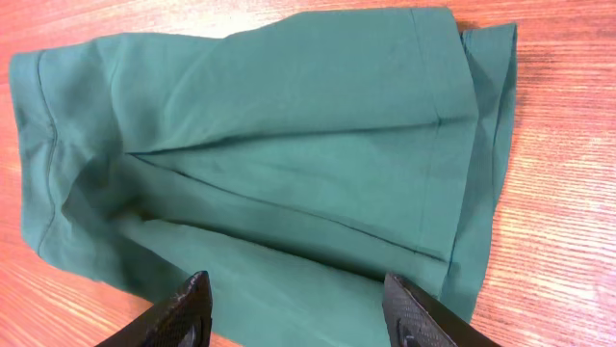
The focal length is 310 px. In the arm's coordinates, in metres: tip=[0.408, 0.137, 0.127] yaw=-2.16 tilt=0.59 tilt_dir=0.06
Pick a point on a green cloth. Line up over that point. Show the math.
Green cloth: at (274, 157)
Where the gripper would land: (377, 229)
Offset right in the image: about -0.078 m
Offset up in the image: about 0.051 m
Image right, in the arm's axes = (cos(yaw), sin(yaw)) = (cos(-2.16), sin(-2.16)) = (-0.556, -0.831)
Image up, in the arm's axes = (-sin(yaw), cos(yaw)) = (0.831, -0.556)
Move = offset right * image right + offset up * image up = -0.078 * (-0.556, -0.831) + 0.051 * (0.831, -0.556) = (0.086, 0.036) m
Goal = tip + move = (0.408, 0.137) + (0.086, 0.036) = (0.494, 0.173) m
Distance to move = sqrt(0.086^2 + 0.036^2) = 0.093 m
Lined up already (within 0.02 m)? 0.093 >= 0.02, so no
